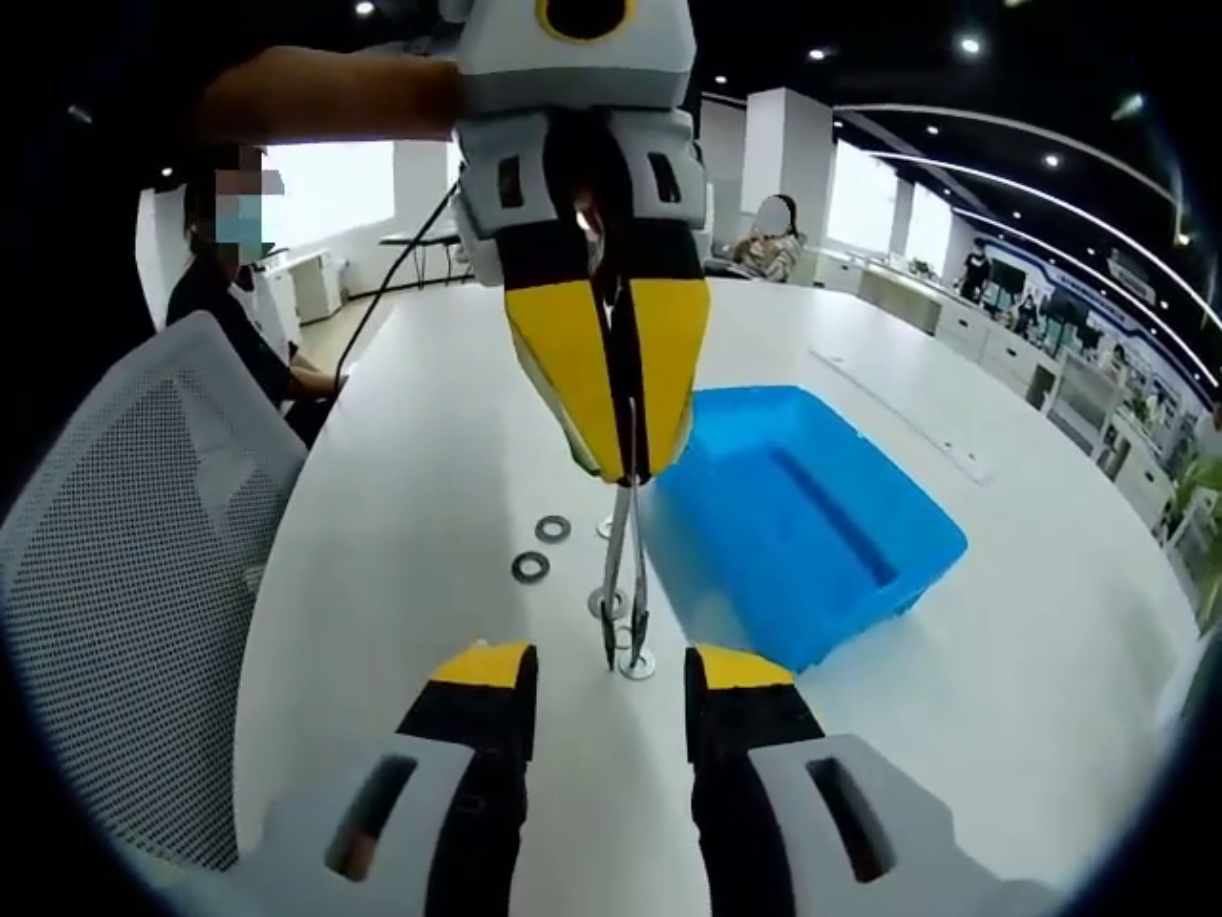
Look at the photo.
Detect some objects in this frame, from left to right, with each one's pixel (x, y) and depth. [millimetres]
- white cabinet: [312, 283], 2787 mm
- silver metal washer: [550, 530], 218 mm
- silver metal washer: [646, 665], 157 mm
- blue plastic tray: [814, 537], 217 mm
- white cabinet: [835, 274], 2642 mm

